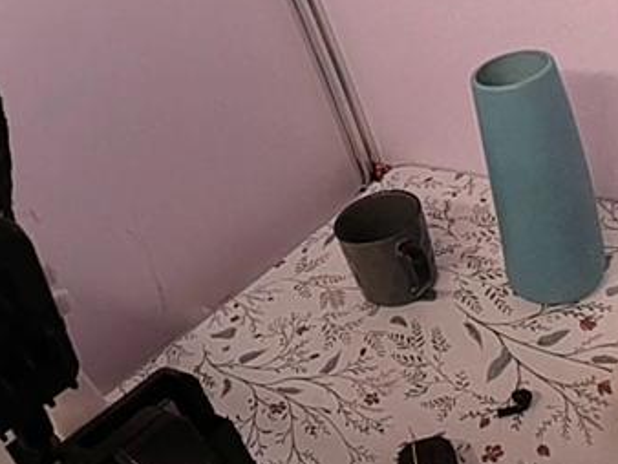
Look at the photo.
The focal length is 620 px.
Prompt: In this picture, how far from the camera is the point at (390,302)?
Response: about 62.8 centimetres

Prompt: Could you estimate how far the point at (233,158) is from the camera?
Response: about 79.1 centimetres

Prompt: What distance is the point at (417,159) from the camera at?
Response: about 85.0 centimetres

